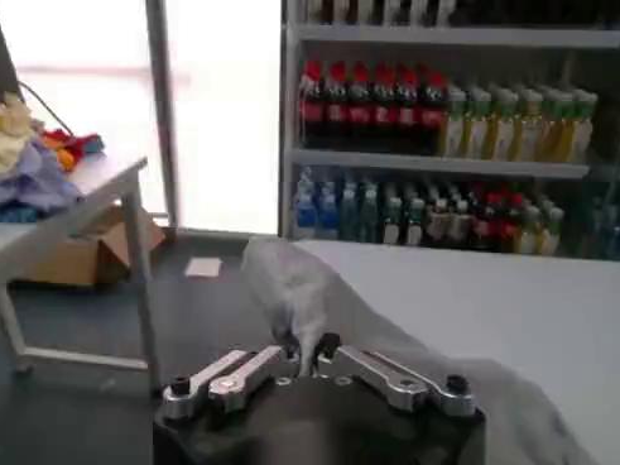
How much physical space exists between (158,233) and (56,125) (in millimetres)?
751

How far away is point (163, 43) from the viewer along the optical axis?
70.98 inches

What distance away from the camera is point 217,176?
6.700ft

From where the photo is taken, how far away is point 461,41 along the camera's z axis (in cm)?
118.6

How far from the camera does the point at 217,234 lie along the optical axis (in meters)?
2.164

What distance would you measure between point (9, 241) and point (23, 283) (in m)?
1.472

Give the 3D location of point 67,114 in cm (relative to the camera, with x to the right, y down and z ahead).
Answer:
(-120.9, -58.8, 198.9)

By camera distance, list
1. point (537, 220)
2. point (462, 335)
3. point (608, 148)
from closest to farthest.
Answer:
point (462, 335) → point (608, 148) → point (537, 220)

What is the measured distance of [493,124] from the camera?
1.286 m

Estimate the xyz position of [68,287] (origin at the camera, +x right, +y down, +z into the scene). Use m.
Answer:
(-1.062, 0.242, 1.749)

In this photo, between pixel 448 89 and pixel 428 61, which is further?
pixel 428 61

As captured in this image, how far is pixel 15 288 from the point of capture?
172.1 centimetres

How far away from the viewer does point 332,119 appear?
1.286 metres

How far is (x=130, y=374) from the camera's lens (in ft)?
4.255

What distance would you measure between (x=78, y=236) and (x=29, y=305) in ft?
1.421

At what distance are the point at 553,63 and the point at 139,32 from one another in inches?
65.68

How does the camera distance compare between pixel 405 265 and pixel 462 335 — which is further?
pixel 405 265

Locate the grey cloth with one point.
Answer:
(304,297)
